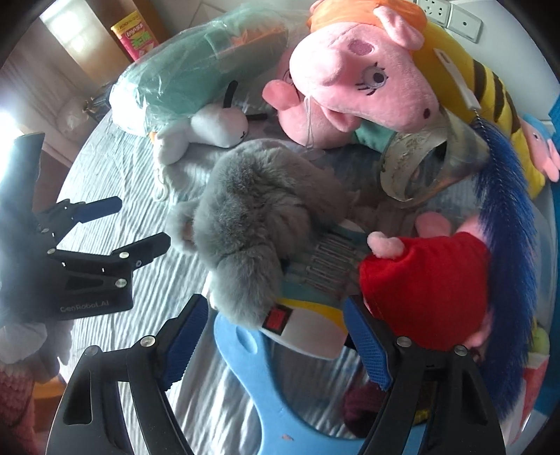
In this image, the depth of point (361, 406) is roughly 11.2 cm.
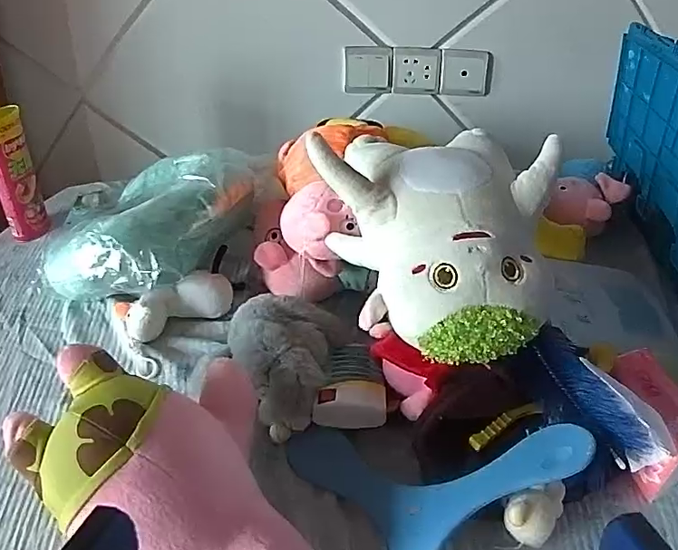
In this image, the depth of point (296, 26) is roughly 89.5 cm.
